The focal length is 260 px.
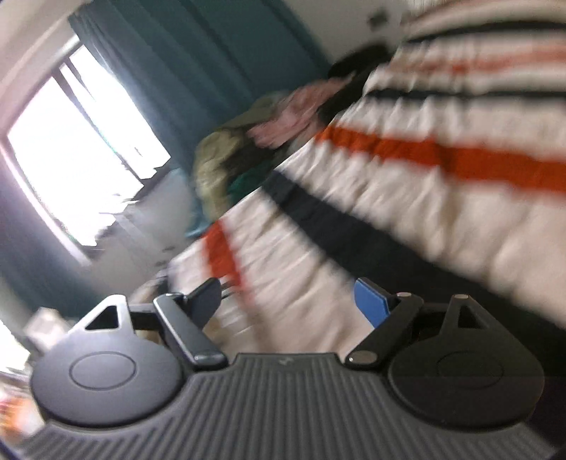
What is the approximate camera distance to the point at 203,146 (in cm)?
153.2

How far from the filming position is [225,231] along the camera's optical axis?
65.4 cm

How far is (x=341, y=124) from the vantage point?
2.205 ft

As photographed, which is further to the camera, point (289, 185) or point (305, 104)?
point (305, 104)

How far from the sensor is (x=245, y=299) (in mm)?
385

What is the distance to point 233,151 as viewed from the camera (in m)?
1.425

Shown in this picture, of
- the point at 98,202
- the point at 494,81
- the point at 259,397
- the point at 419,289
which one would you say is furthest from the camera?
the point at 98,202

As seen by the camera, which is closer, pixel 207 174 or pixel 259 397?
pixel 259 397

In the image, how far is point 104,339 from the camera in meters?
0.054

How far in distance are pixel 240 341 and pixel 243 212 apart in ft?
1.342

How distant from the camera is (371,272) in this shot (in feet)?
0.915

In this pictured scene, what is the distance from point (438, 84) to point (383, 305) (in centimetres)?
64.0

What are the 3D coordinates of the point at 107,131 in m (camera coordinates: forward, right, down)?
(1.555, -1.361, -0.667)

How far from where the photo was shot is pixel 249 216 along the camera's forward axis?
63.4 cm

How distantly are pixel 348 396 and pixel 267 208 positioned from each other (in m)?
0.571

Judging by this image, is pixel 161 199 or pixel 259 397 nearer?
pixel 259 397

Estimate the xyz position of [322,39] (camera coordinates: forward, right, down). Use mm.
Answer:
(1681, 262, -1399)

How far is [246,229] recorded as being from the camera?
1.961ft

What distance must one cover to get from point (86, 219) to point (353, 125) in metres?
2.029

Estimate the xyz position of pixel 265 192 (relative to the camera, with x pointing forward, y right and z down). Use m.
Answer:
(0.674, -0.058, -0.072)

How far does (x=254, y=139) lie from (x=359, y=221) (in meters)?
1.166

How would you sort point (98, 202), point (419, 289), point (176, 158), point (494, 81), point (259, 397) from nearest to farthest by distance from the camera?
point (259, 397) → point (419, 289) → point (494, 81) → point (98, 202) → point (176, 158)

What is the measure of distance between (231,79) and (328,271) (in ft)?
5.624
